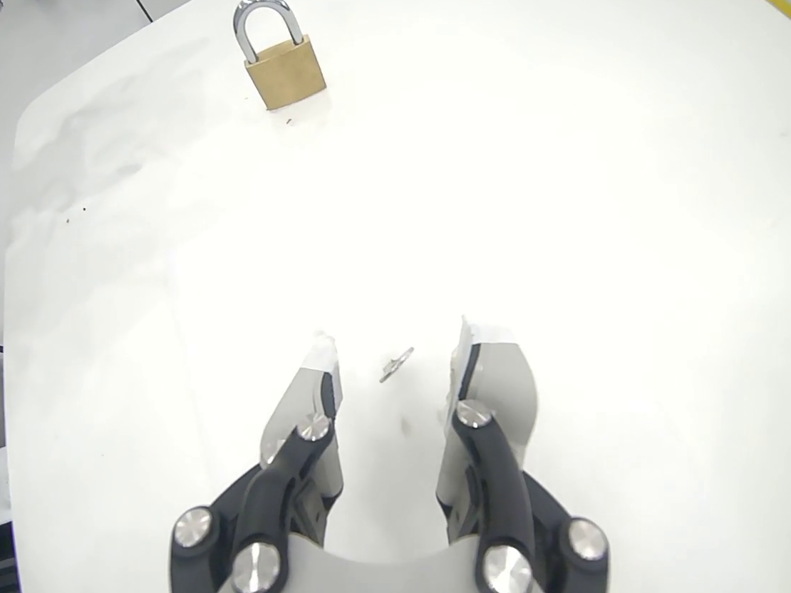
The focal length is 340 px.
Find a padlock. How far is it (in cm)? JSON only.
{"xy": [283, 68], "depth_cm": 21.3}
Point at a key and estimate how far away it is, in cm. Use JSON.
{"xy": [397, 362], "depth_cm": 16.2}
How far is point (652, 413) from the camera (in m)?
0.135
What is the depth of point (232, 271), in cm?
20.1
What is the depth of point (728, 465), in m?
0.124
